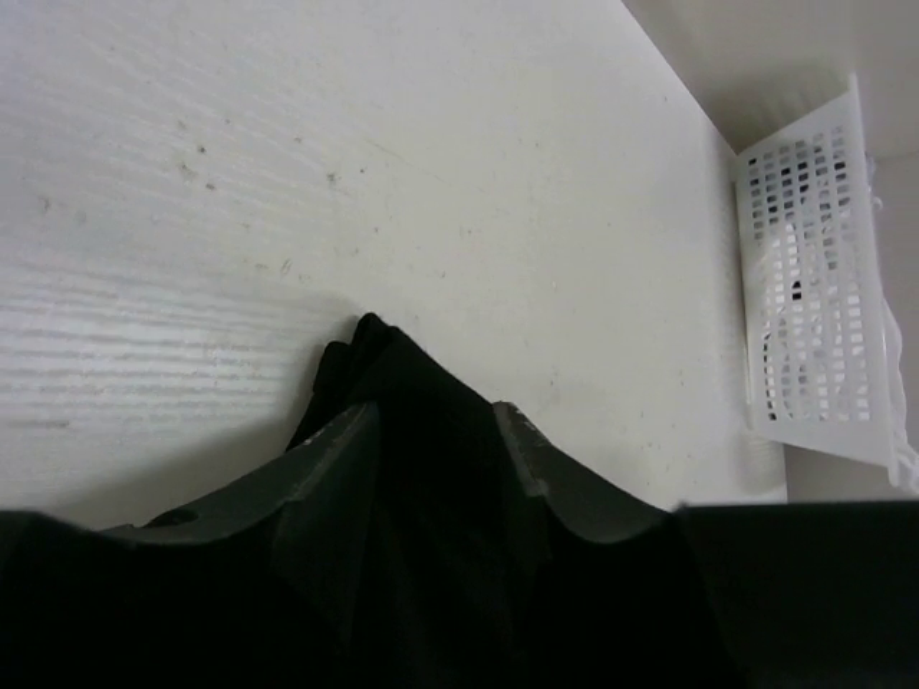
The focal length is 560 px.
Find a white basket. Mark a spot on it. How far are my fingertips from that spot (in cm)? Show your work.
Where the fingertips would meet: at (431, 414), depth ≈ 14.9 cm
White basket: at (812, 276), depth ≈ 48.0 cm
Ahead = object depth − fingertip depth = 48.0 − 14.9 = 33.1 cm
Right of the fingertips ≈ 31.9 cm
Down from the fingertips ≈ -8.2 cm
Straight-line distance = √(ahead² + right² + down²) = √(33.1² + 31.9² + (-8.2)²) = 46.7 cm
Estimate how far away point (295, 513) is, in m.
0.077
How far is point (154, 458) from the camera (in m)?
0.122
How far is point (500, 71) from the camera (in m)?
0.241
